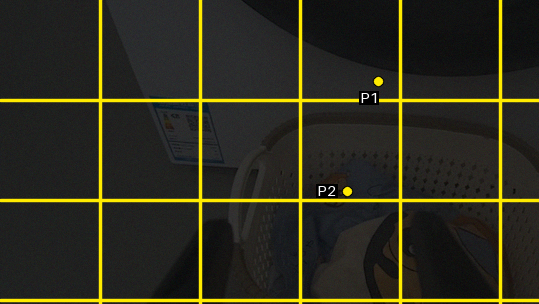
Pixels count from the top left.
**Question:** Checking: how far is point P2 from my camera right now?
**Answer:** around 474 millimeters

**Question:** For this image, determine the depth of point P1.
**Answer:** around 439 millimeters

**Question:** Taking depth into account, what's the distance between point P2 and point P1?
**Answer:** around 119 millimeters

